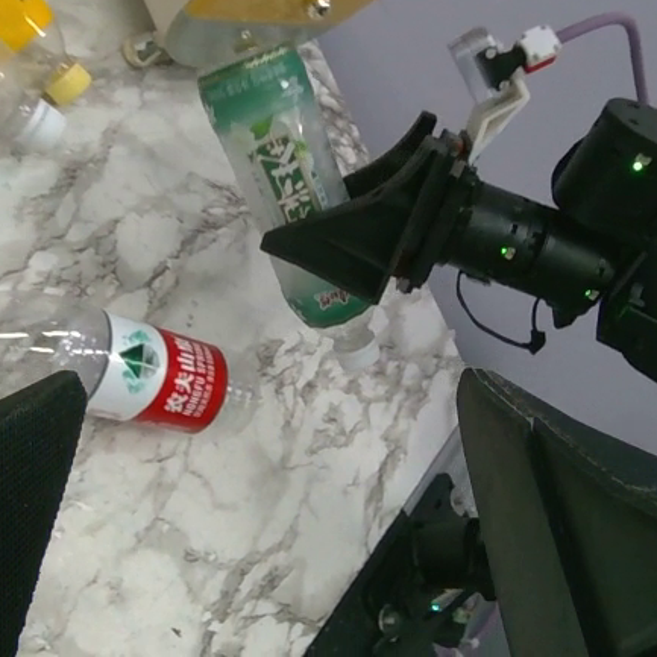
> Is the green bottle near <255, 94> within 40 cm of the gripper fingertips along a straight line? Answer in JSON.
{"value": true}
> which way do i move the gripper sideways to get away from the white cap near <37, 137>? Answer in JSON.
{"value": "right"}
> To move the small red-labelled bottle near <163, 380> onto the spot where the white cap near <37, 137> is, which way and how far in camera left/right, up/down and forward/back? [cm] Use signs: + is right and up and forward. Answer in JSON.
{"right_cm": -8.0, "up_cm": 14.8, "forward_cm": 0.8}
